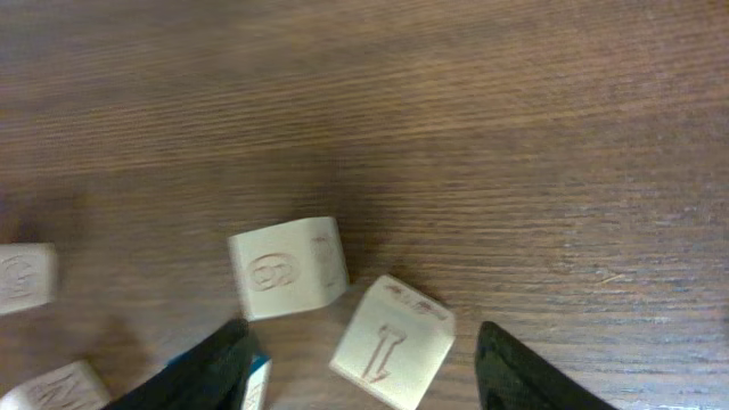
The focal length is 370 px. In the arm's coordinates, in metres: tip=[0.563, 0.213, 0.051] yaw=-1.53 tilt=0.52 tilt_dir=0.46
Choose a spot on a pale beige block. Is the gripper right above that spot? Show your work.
Pale beige block: at (395, 343)
Going straight down, the gripper lands at: (379, 314)
Error right in the picture ≈ 0.006 m
Error up in the picture ≈ -0.008 m
Picture right, in the arm's axes = (cos(yaw), sin(yaw)) = (cos(-1.53), sin(-1.53)) = (0.041, -0.999)
Picture up, in the arm's axes = (-sin(yaw), cos(yaw)) = (0.999, 0.041)
Move = error right × picture right + error up × picture up = 0.006 × (0.041, -0.999) + (-0.008) × (0.999, 0.041) = (-0.008, -0.006) m
New position = tip + move = (0.563, 0.213) + (-0.008, -0.006) = (0.555, 0.207) m
Length of the move = √((-0.008)² + (-0.006)²) = 0.010 m
Lined up (within 0.02 m)? 0.010 < 0.02, so yes
